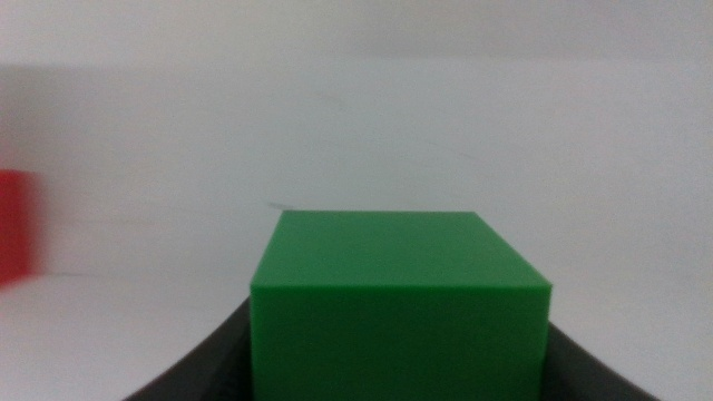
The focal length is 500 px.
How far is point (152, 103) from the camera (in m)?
0.25
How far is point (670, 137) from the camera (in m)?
0.27
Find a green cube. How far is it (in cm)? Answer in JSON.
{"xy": [402, 295], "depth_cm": 10.1}
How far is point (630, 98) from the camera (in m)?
0.27
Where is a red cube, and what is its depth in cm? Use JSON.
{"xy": [17, 227], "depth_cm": 24.8}
